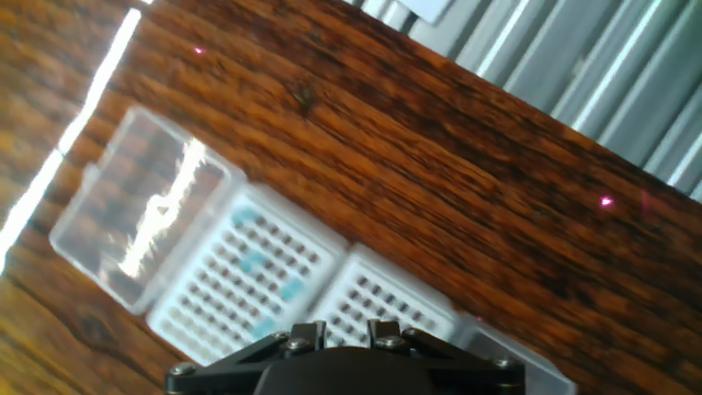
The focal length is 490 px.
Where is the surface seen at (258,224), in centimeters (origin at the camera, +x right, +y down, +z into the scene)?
(-6.3, 2.0, 32.1)

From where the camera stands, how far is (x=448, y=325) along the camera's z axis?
0.317 meters

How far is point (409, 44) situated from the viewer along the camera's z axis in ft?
1.184

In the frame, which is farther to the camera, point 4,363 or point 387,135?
point 4,363

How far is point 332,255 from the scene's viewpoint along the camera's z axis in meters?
0.320

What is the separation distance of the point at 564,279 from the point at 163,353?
313 mm

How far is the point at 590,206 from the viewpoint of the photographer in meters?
0.361

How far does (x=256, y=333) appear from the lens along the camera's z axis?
326 mm

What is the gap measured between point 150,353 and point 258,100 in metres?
0.217

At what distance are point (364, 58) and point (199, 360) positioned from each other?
0.785 ft

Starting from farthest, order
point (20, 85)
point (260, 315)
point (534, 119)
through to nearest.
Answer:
point (20, 85) > point (534, 119) > point (260, 315)

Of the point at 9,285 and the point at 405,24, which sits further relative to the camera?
the point at 9,285

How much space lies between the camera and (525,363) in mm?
369

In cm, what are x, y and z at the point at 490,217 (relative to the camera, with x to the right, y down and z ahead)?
(10.1, 1.8, 36.6)

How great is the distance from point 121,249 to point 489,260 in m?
0.281

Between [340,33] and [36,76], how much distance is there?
0.236 m

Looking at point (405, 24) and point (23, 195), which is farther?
point (23, 195)

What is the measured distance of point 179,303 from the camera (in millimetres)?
330

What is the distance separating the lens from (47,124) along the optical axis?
385 mm

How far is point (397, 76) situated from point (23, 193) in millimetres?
305

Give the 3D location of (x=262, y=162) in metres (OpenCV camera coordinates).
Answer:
(-0.070, -0.023, 0.376)

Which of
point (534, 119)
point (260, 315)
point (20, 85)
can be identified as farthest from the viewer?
point (20, 85)

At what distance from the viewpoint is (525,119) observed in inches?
14.15
